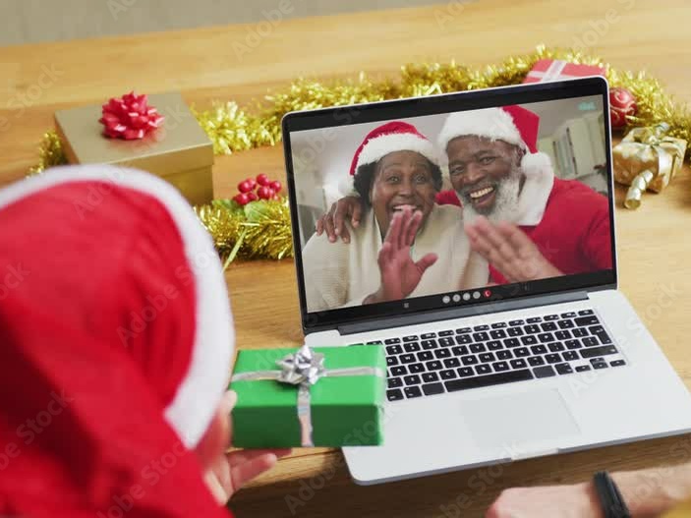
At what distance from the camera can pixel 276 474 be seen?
3.53 ft

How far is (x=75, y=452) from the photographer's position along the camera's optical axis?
24.3 inches

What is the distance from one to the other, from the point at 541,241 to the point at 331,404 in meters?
0.38

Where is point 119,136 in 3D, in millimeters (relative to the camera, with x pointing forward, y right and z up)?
(1430, -304, 165)

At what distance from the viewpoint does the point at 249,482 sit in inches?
41.7

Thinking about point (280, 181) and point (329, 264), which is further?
point (280, 181)

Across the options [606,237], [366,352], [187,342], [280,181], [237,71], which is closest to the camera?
[187,342]

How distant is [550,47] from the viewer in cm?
180

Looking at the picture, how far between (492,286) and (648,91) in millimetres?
521

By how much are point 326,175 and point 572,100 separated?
0.30m

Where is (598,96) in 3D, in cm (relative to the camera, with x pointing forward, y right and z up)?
(124, 30, 19)

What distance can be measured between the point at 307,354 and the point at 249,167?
56cm

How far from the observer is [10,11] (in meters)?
2.87

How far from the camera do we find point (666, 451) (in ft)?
3.82

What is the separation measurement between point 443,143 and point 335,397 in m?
0.37

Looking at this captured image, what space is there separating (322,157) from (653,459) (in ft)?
1.66

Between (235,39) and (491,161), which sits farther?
(235,39)

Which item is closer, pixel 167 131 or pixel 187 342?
pixel 187 342

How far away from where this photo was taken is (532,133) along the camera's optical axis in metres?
1.23

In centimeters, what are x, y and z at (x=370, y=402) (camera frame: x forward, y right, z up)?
(100, 2, -14)

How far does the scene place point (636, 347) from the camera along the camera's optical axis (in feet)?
3.89

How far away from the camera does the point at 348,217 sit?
1.21 metres

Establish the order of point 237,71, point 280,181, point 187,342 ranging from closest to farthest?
point 187,342 → point 280,181 → point 237,71
